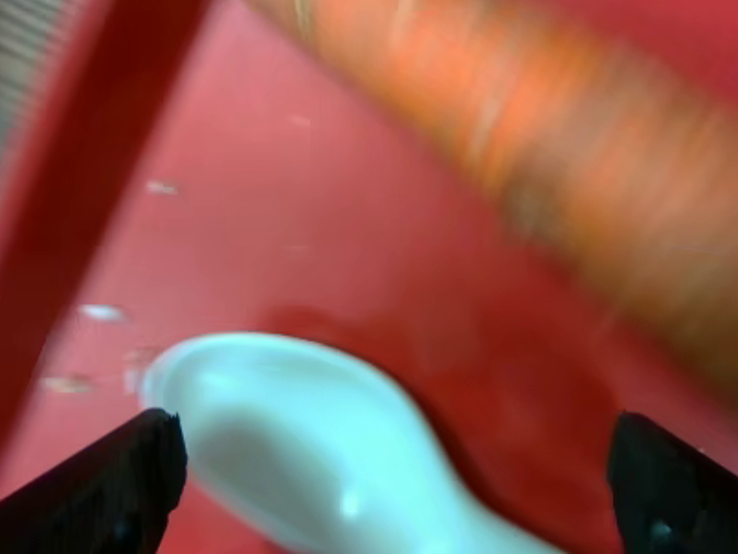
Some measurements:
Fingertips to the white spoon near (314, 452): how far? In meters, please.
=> The distance from the fingertips to the white spoon near (314, 452) is 0.019 meters.
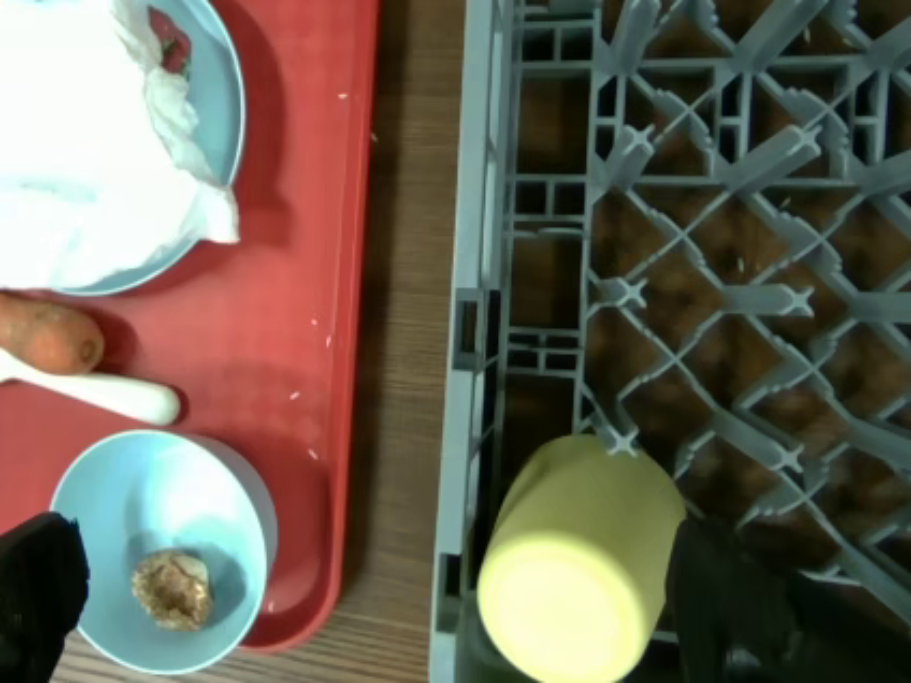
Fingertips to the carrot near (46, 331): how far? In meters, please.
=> The distance from the fingertips to the carrot near (46, 331) is 0.314 meters.
